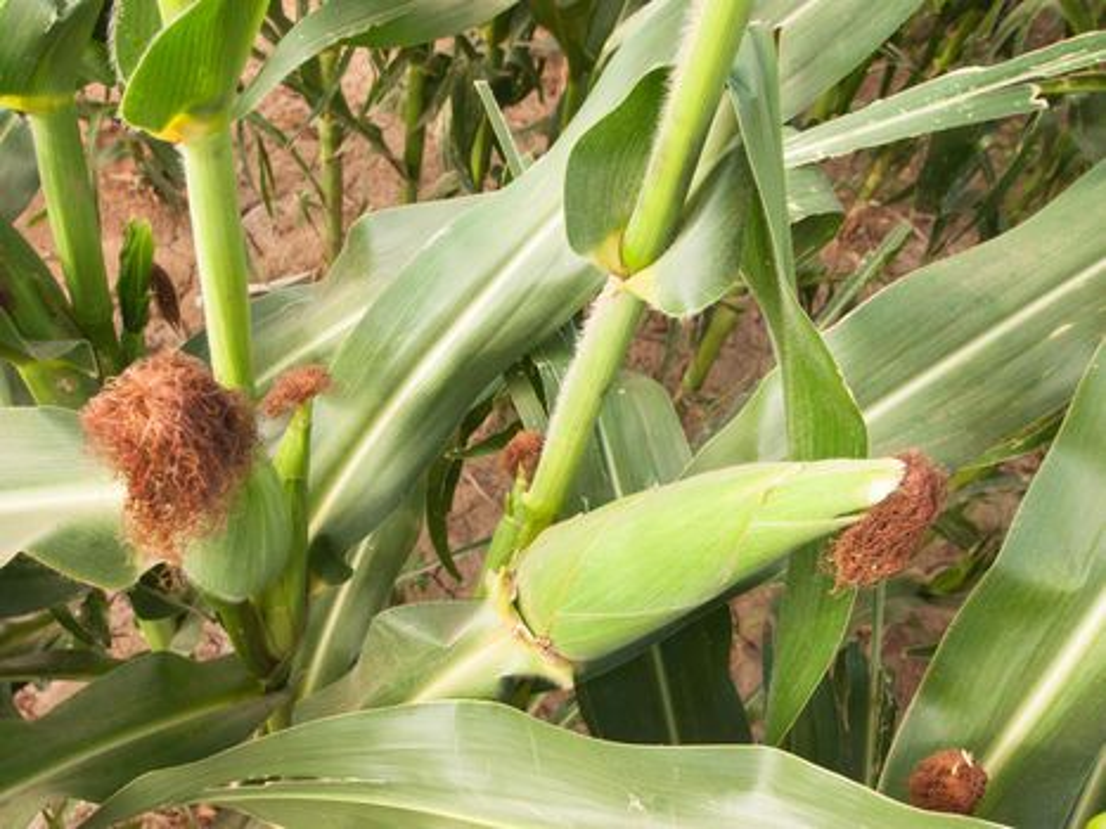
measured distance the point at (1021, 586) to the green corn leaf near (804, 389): 262mm
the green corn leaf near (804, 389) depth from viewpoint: 1000mm
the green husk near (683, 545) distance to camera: 951mm
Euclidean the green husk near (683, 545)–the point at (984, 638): 320mm
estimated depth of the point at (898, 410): 1258mm
